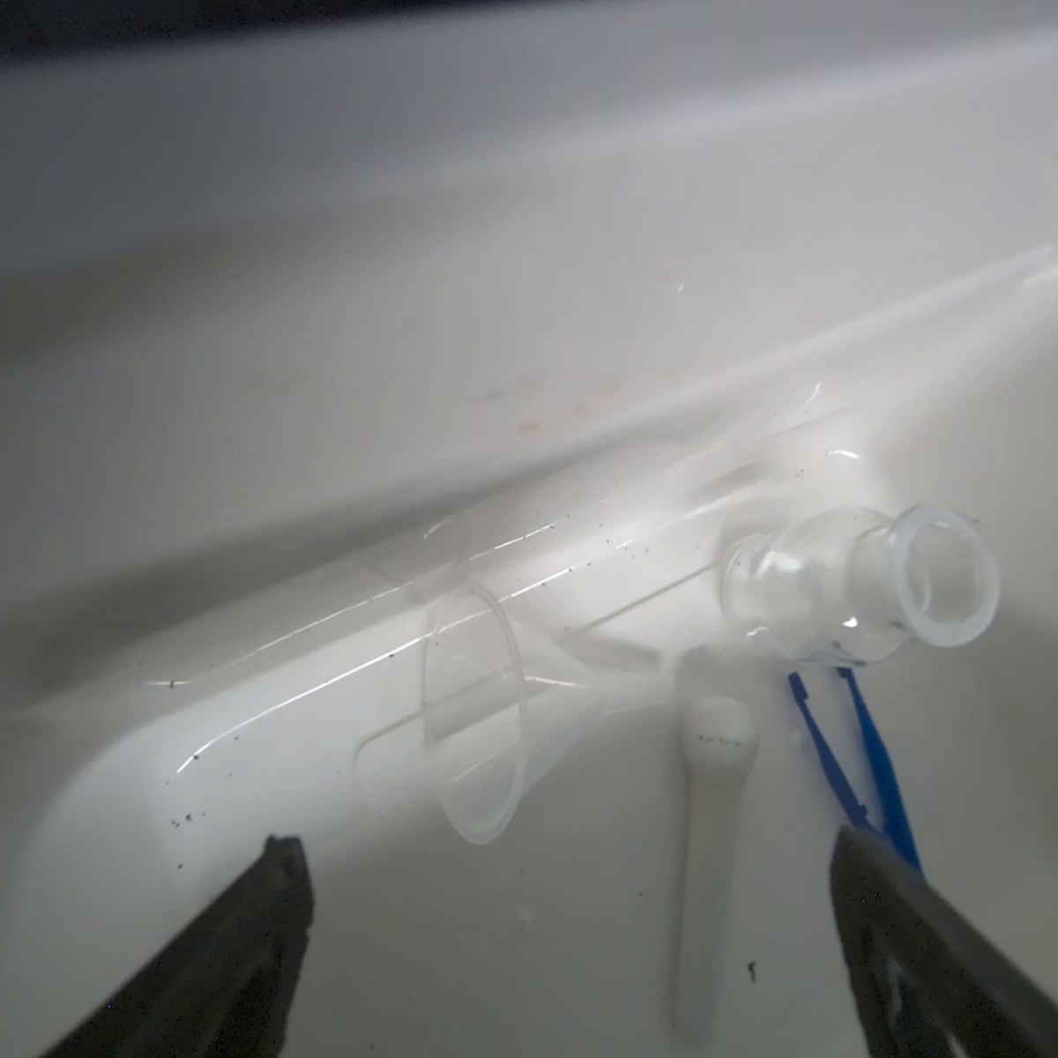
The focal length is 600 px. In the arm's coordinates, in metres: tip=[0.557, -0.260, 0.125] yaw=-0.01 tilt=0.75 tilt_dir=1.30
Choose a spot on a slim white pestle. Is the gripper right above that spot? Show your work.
Slim white pestle: pixel (705, 870)
Where the gripper would land: (490, 783)
Offset right in the picture ≈ 0.073 m
Offset up in the picture ≈ -0.028 m
Picture right, in the arm's axes = (cos(yaw), sin(yaw)) = (cos(-0.01), sin(-0.01)) = (1.000, -0.010)
Picture up, in the arm's axes = (-sin(yaw), cos(yaw)) = (0.010, 1.000)
Move = offset right · picture right + offset up · picture up = 0.073 · (1.000, -0.010) + (-0.028) · (0.010, 1.000) = (0.073, -0.029) m
New position = tip + move = (0.557, -0.260) + (0.073, -0.029) = (0.630, -0.289) m
Distance to move = √(0.073² + (-0.029)²) = 0.079 m
Lined up (within 0.02 m)? 0.079 ≥ 0.02, so no
